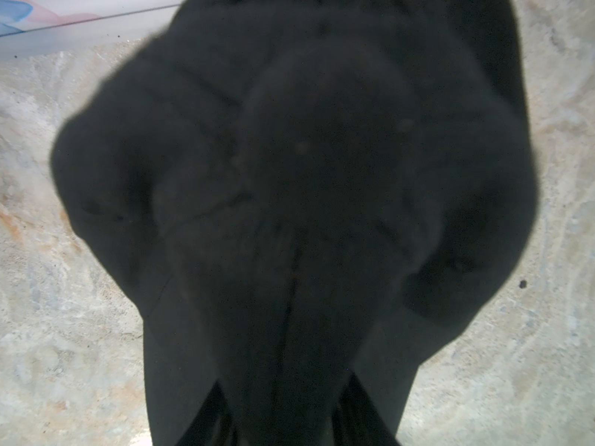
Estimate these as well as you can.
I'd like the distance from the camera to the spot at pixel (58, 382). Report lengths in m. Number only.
0.170
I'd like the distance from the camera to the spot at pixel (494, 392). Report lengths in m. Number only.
0.168
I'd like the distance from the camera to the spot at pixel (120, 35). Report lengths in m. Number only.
0.166
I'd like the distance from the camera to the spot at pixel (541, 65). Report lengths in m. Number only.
0.159
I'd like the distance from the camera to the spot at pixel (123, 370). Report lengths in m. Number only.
0.170
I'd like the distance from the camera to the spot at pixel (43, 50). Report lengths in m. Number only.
0.166
